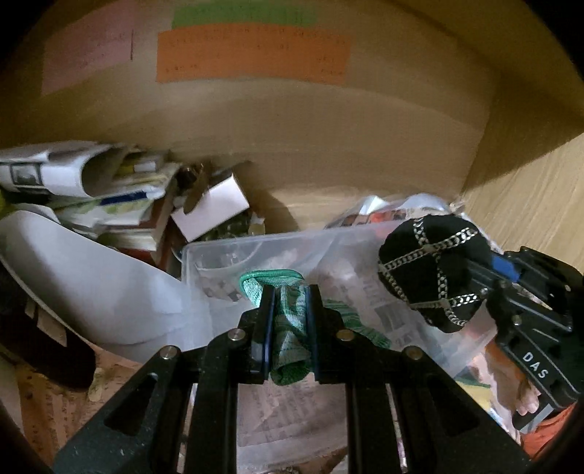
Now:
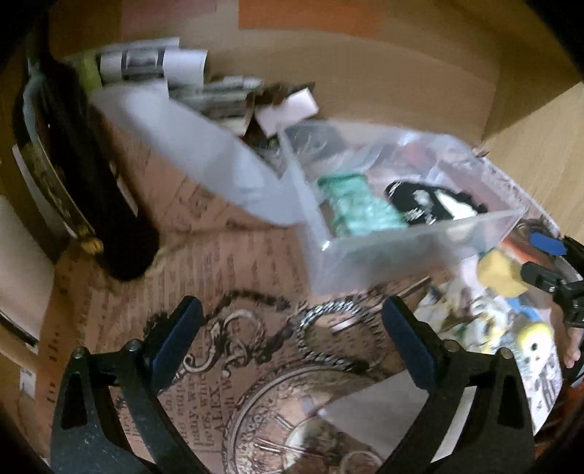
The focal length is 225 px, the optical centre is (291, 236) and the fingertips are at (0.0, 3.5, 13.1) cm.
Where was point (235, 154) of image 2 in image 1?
[148, 278]
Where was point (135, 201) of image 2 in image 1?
[63, 329]
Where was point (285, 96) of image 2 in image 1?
[204, 191]
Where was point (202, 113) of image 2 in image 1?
[102, 234]
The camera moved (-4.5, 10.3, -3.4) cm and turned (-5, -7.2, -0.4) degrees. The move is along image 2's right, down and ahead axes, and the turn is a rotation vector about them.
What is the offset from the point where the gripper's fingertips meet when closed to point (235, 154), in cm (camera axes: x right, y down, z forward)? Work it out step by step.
Match in image 1: (148, 278)
Lens distortion: too large to triangulate
Depth by eye: about 20.9 cm
Right of the camera: about -5.6 cm
Down from the camera: about -8.2 cm
Offset = (right, down, depth) - fingertips = (-5.6, -8.2, 20.9) - (0.0, 3.5, 13.1) = (-5.6, -11.7, 7.8) cm
If I closed now, would that point be between the fingertips? no
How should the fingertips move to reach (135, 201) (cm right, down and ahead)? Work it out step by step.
Match in image 1: (63, 329)
Lens distortion: too large to triangulate
Depth by eye: about 17.0 cm
Right of the camera: about -14.4 cm
Down from the camera: about -3.2 cm
Offset = (right, down, depth) - fingertips = (-14.4, -3.2, 17.0) - (0.0, 3.5, 13.1) = (-14.4, -6.7, 3.9) cm
If I closed now, would that point be between the fingertips? no
